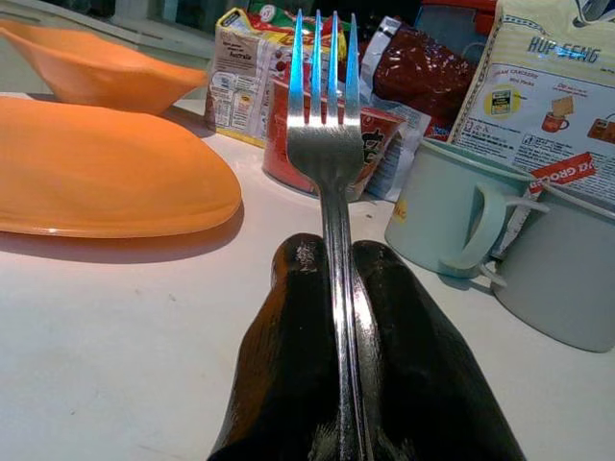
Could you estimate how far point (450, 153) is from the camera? around 25.5 cm
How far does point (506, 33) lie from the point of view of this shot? around 30.2 cm
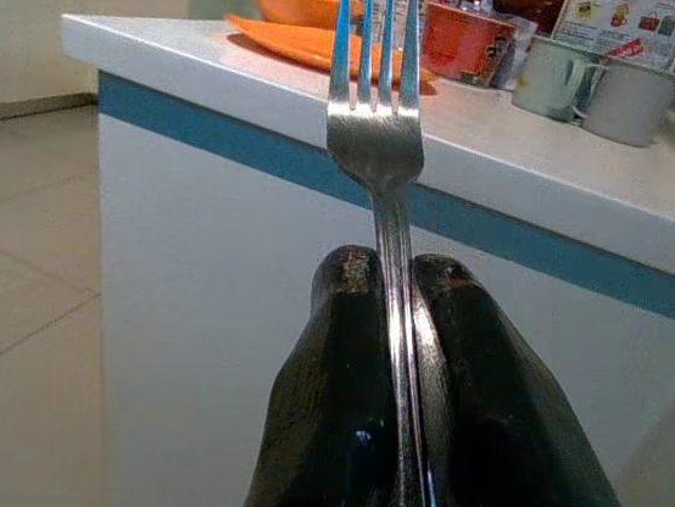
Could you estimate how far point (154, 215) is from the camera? around 49.6 cm
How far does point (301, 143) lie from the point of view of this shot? around 39.9 cm
